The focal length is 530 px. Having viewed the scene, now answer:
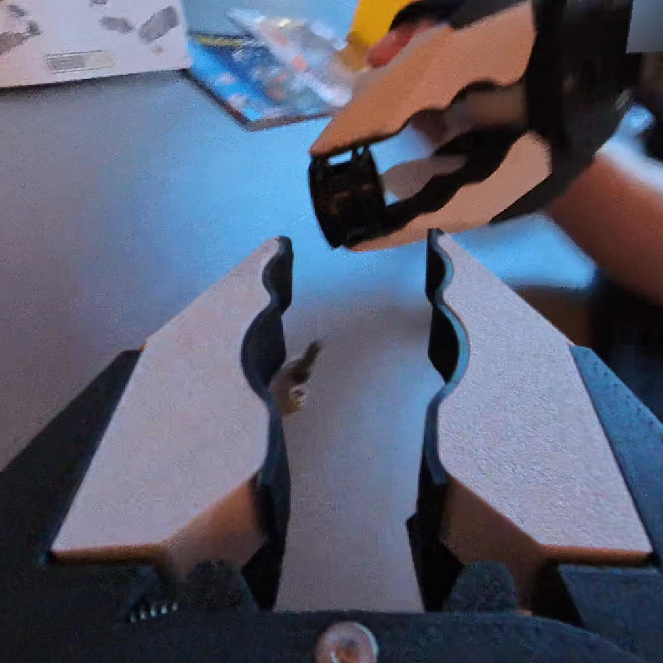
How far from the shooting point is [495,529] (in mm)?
67

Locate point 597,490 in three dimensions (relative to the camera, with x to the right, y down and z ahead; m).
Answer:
(0.035, 0.020, 0.069)

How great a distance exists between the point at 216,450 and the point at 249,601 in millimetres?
22

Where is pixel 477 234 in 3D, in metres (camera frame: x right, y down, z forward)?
(0.116, -0.080, 0.400)

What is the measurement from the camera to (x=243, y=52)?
1.450 ft

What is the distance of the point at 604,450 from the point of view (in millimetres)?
74

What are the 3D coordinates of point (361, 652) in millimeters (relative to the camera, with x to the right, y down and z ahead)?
(3, 31, 55)

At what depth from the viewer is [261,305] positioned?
10.5 cm

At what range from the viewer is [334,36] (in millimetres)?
576

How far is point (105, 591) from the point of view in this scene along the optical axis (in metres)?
0.064

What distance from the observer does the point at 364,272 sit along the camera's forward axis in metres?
0.310

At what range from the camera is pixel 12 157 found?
0.847ft

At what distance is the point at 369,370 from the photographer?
0.854 feet
